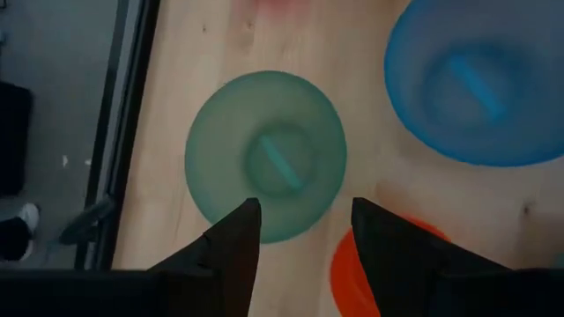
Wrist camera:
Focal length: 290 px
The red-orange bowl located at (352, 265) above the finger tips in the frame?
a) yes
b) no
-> b)
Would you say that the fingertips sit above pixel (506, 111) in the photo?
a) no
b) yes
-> a)
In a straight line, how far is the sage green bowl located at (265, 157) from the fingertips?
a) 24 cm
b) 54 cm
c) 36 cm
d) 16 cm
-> a)
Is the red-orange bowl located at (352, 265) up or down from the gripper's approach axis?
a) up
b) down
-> b)
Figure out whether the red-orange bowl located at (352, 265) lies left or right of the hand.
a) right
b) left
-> a)
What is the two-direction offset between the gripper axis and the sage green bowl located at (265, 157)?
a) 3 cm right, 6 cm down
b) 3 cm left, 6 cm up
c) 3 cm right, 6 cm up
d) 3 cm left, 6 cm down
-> d)
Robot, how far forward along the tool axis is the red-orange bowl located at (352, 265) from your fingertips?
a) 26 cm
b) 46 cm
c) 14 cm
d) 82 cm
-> c)
